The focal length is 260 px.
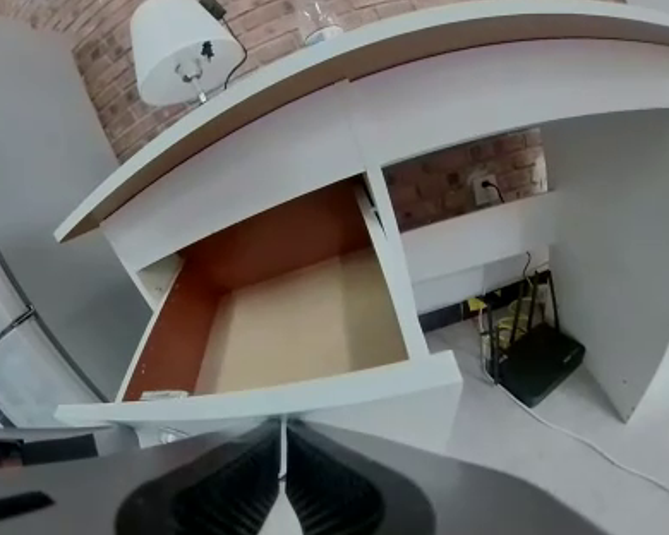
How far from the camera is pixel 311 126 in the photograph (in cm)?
21.0

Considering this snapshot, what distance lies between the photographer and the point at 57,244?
356mm

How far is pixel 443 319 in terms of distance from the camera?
930 millimetres

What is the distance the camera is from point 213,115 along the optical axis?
0.152 meters

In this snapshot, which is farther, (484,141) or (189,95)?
(484,141)

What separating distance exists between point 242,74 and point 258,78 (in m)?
0.704

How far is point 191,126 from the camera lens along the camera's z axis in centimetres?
15.4

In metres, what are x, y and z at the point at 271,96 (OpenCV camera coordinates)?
(-0.041, -0.125, 0.169)

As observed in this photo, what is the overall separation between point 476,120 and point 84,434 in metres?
0.353

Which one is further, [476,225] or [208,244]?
[476,225]

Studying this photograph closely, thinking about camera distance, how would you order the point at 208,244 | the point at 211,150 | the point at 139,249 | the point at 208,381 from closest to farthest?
the point at 211,150 → the point at 139,249 → the point at 208,381 → the point at 208,244

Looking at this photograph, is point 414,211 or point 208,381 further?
point 414,211

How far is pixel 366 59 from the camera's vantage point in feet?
0.529

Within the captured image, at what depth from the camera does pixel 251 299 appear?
386 millimetres

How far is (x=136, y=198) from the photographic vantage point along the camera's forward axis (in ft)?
0.763

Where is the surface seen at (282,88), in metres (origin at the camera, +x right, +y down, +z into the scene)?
(-0.031, -0.126, 0.161)

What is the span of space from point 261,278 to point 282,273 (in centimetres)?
3.6

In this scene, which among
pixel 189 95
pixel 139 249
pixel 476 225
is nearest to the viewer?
pixel 139 249

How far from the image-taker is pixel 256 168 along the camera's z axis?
22.5 centimetres

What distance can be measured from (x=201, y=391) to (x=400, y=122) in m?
0.381

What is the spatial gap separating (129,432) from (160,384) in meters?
0.155

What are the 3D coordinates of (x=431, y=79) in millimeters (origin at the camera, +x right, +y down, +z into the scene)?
(88, -160, 199)

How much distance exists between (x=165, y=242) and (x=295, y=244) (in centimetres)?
18.0
